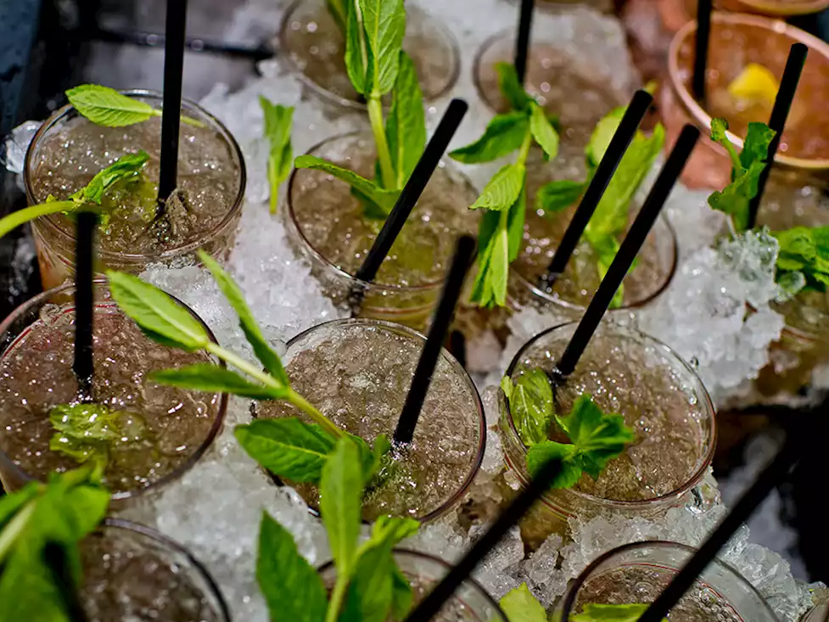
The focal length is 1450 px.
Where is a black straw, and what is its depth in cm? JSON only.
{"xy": [627, 252], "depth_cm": 48.0}
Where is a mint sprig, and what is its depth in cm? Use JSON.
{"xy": [239, 379], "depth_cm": 43.2}
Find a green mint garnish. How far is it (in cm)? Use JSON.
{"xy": [348, 602], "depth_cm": 41.1}
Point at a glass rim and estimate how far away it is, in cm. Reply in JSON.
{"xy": [423, 558], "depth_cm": 43.9}
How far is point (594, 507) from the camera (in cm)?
49.3
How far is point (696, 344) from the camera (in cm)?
57.9
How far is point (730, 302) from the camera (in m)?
0.58
